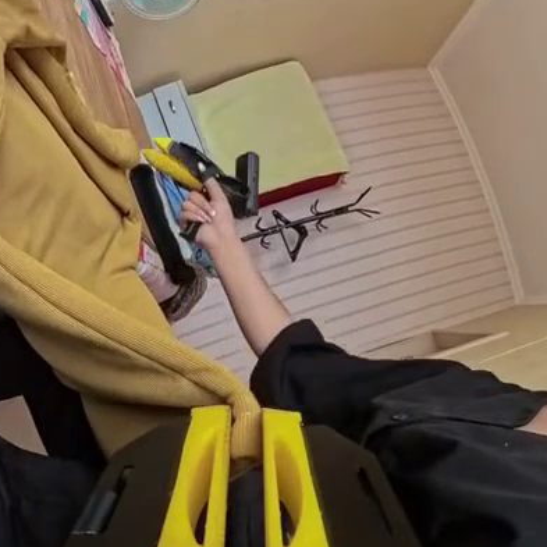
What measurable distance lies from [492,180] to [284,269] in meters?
2.042

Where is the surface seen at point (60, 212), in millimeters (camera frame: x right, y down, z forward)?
(-270, -96, 479)

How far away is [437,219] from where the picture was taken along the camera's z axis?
330.7 centimetres

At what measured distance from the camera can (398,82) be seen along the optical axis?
345.4 centimetres

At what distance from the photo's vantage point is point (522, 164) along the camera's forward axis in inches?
112.44

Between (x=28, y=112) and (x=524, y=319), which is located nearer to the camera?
(x=28, y=112)

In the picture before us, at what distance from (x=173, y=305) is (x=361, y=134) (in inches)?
105.46

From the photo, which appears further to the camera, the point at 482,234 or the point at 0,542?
the point at 482,234

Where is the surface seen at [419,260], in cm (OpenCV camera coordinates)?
(120.4, -15.6, 323.4)

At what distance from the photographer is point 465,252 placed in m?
3.299

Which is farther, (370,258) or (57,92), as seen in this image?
(370,258)

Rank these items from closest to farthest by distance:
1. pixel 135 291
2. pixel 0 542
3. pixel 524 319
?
1. pixel 0 542
2. pixel 135 291
3. pixel 524 319

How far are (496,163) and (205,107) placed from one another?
7.782 ft

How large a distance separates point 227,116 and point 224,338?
1.658 metres

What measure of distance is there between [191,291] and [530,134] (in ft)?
9.338

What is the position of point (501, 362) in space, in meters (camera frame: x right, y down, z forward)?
(1.069, 0.339, 1.639)

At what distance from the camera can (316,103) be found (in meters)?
2.980

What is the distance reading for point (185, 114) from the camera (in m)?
2.701

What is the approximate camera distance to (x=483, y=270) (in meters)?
3.300

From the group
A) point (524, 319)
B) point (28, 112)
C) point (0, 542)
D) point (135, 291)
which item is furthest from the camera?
point (524, 319)

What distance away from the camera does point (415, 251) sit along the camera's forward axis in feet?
10.628

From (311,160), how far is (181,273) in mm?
2066

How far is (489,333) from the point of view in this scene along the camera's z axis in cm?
238.6
